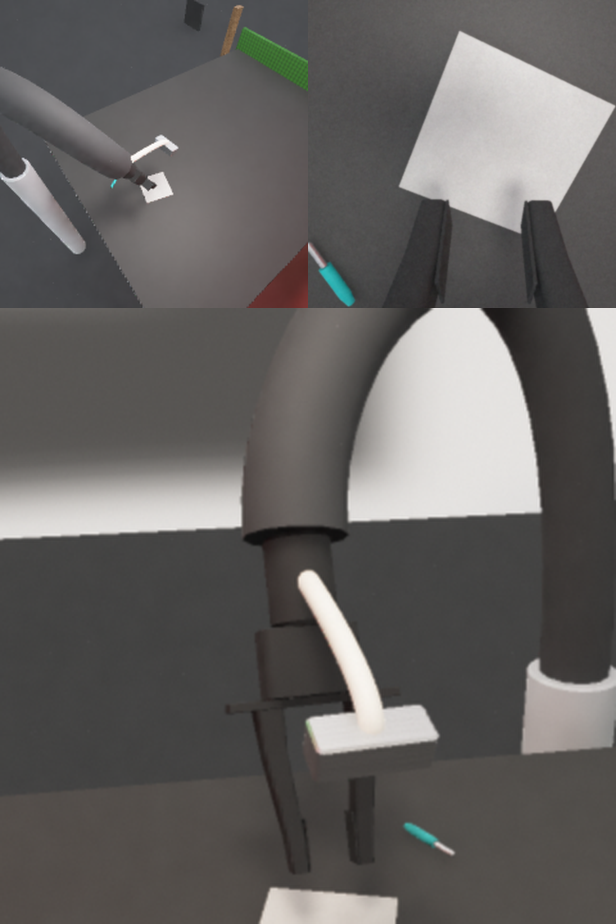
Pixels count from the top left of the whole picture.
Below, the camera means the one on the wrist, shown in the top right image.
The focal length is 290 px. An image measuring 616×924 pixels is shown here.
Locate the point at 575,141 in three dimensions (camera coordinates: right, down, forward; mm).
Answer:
(59, -7, 145)

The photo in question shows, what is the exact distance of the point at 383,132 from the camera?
0.512ft

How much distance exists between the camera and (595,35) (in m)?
0.135

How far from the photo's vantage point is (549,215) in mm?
104

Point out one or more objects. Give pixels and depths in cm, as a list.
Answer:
- plug [331, 276]: 17.7 cm
- tile [502, 135]: 14.6 cm

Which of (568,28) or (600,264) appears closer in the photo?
(568,28)

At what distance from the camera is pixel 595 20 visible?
133 mm

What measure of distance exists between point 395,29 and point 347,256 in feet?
0.439

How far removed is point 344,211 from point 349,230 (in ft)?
0.043

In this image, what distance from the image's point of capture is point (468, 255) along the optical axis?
6.93 inches

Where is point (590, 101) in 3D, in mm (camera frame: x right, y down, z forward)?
(65, -27, 138)

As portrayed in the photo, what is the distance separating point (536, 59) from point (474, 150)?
0.183 feet

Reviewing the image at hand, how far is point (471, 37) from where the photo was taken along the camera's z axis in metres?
0.133

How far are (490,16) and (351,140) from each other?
0.315 ft

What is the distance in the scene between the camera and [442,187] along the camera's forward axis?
0.513 feet

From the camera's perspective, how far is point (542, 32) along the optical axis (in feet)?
0.448
